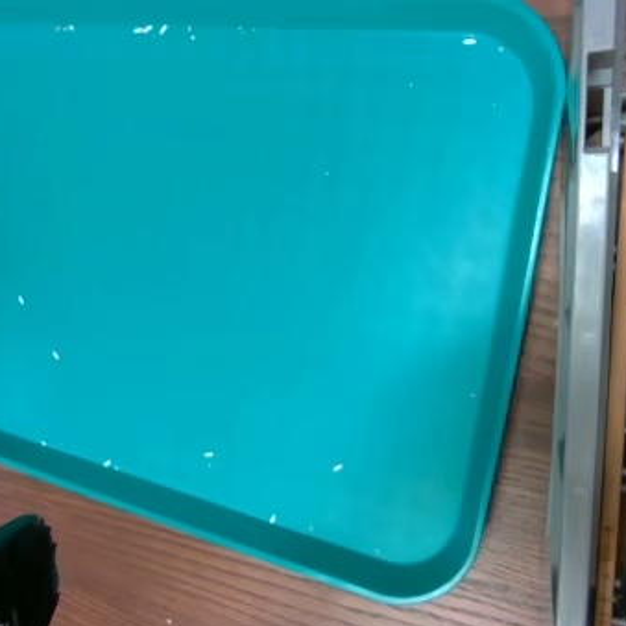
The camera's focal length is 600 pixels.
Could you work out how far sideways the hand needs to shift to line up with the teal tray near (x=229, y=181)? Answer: 6.2 cm left
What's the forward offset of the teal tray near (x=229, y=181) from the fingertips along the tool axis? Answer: around 26.7 cm
